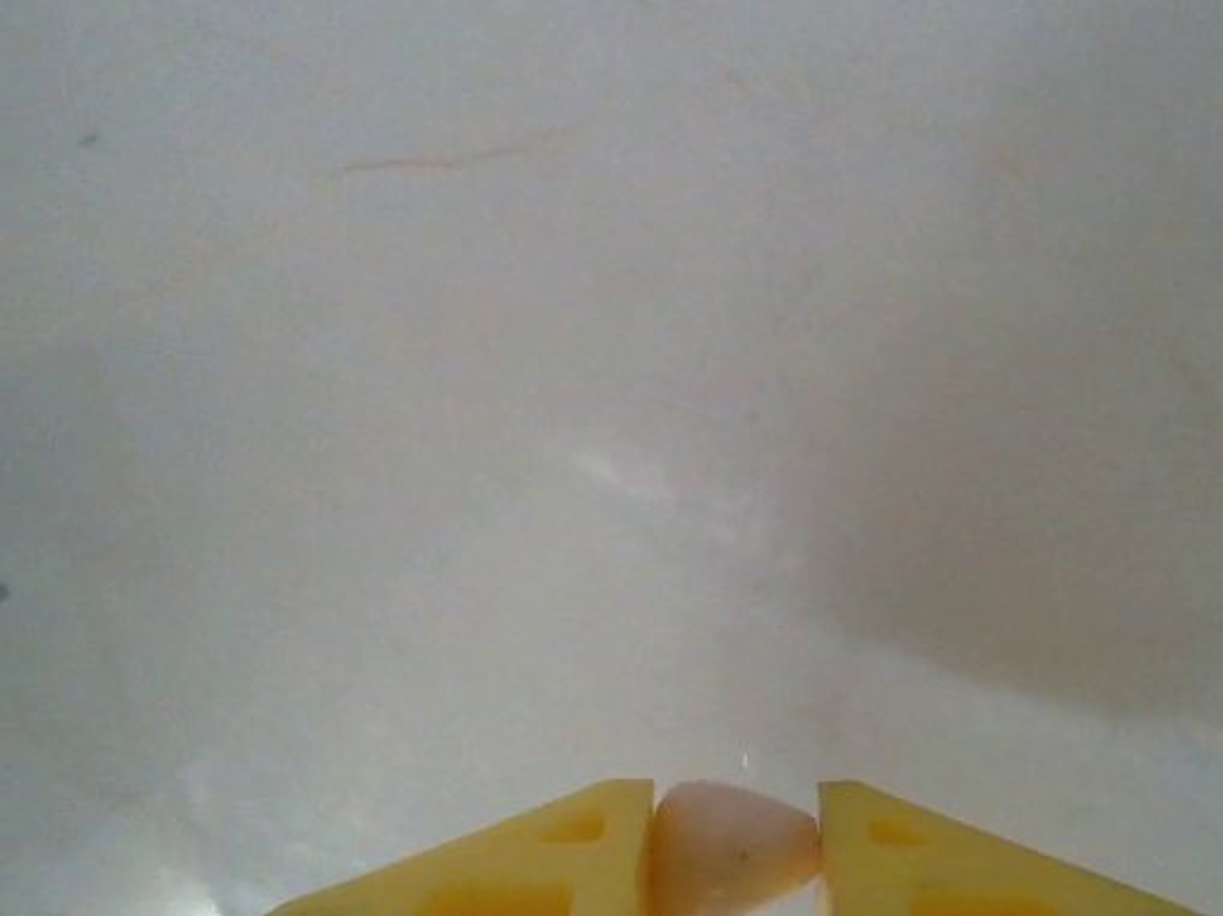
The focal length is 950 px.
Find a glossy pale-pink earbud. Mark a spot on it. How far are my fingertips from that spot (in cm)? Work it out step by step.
Where the fingertips would meet: pixel (738, 829), depth ≈ 9.4 cm
Glossy pale-pink earbud: pixel (731, 854), depth ≈ 8.5 cm
Forward = object depth − fingertip depth = 8.5 − 9.4 = -0.9 cm
Right of the fingertips ≈ -0.1 cm
Down from the fingertips ≈ -0.1 cm
Straight-line distance = √(forward² + right² + down²) = √((-0.9)² + (-0.1)² + (-0.1)²) = 0.9 cm
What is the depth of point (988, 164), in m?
0.086
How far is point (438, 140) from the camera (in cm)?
10.7
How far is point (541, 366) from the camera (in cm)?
11.2
